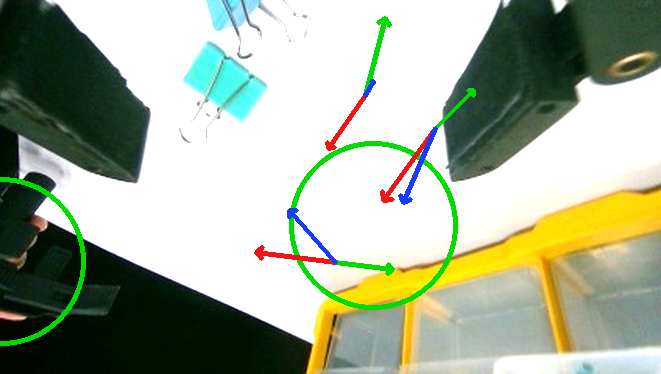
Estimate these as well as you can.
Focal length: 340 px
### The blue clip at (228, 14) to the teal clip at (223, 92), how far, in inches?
Around 1.9 inches.

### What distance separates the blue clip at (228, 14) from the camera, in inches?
Depth: 6.5 inches.

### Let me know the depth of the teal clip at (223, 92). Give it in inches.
Roughly 7.9 inches.

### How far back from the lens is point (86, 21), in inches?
Around 8.0 inches.

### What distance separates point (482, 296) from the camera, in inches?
10.5 inches.

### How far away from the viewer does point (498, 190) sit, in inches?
The camera is 9.1 inches from point (498, 190).

